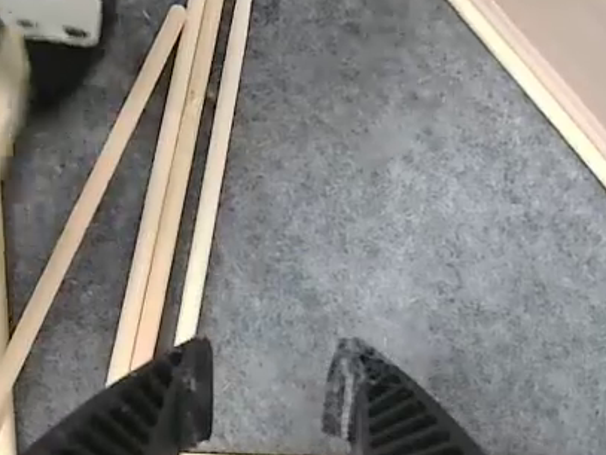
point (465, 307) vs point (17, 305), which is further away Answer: Point (465, 307) lies farther out.
